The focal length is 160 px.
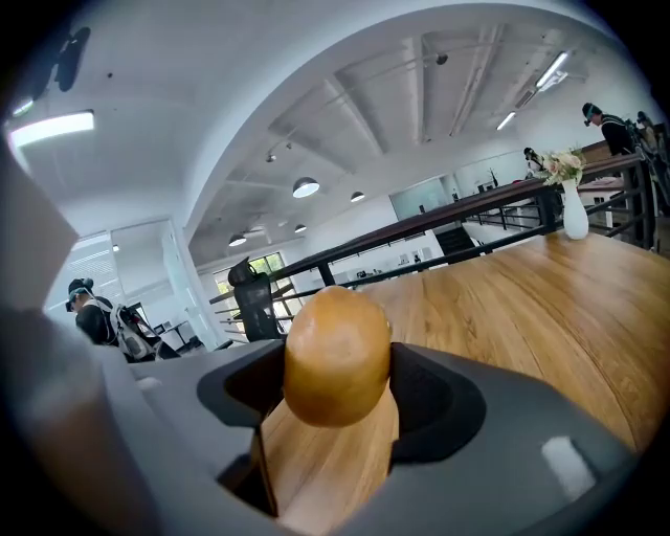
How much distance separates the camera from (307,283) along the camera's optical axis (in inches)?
259.50

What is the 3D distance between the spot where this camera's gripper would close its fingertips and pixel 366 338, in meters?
0.037

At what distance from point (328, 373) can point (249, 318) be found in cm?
127.7

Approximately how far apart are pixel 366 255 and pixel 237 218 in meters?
5.382

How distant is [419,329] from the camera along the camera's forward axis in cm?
33.0

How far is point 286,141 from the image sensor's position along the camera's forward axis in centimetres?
297.7

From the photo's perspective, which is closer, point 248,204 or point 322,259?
point 322,259

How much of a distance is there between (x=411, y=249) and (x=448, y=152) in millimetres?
3845

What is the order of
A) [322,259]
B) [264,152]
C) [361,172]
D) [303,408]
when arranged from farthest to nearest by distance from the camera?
[361,172] > [264,152] > [322,259] > [303,408]

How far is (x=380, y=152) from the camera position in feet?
15.965

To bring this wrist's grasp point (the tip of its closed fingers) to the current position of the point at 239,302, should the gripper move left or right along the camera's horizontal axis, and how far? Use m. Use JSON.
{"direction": "left", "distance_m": 0.795}

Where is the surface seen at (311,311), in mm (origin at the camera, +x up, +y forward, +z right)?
(-28, 91, -15)

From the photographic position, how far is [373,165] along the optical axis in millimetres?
5475

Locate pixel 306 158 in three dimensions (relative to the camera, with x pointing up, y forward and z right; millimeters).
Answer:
(3047, 3954, -866)

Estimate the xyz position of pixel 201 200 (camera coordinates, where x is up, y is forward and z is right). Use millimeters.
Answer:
(799, 1508, -1666)

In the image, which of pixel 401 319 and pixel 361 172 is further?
pixel 361 172

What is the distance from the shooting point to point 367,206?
20.725 feet

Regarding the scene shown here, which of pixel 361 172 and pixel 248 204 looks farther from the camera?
pixel 361 172

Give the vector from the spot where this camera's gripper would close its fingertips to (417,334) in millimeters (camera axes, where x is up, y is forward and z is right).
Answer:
(-104, 211, 190)

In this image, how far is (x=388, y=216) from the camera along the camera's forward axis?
5.990 metres

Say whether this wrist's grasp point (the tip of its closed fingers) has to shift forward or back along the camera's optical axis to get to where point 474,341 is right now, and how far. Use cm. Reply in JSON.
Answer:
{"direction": "forward", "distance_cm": 11.2}

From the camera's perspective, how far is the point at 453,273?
0.499 meters

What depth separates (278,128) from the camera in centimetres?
261.3

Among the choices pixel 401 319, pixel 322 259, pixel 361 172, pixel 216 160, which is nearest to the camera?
pixel 401 319

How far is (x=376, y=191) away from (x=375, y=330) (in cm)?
674.7

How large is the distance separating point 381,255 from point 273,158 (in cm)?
507.0

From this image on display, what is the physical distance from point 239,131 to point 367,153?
530.2cm
